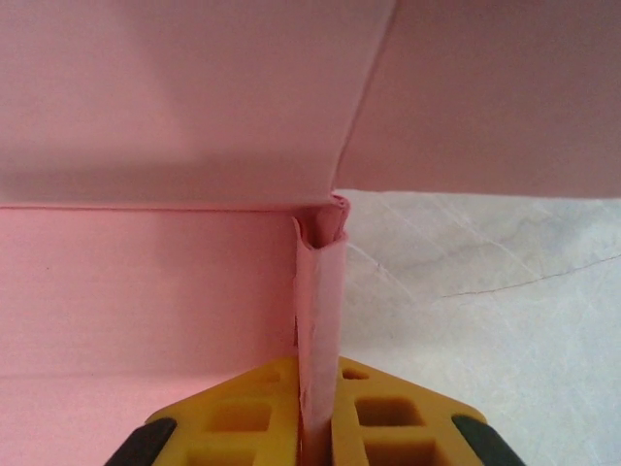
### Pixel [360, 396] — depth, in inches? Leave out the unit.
2.8

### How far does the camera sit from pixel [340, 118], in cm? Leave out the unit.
8.7

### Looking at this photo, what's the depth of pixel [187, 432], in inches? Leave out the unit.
2.4

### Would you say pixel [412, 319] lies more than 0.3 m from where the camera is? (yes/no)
No

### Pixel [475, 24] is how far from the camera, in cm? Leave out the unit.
8.2

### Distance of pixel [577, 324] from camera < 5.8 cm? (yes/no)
No

